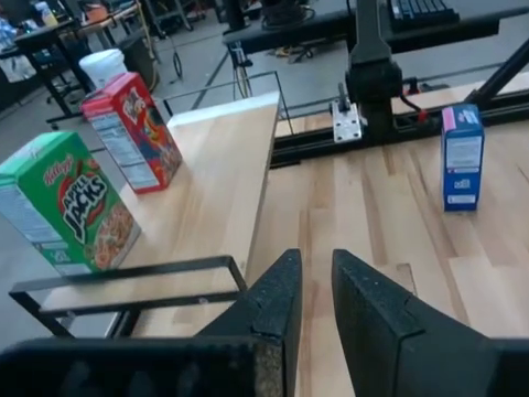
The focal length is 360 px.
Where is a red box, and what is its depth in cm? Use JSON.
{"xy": [122, 115], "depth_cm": 37.6}
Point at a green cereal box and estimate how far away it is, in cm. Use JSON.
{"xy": [46, 188], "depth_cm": 27.5}
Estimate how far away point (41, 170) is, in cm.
27.1
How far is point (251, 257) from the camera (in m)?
0.314
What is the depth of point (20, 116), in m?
4.782
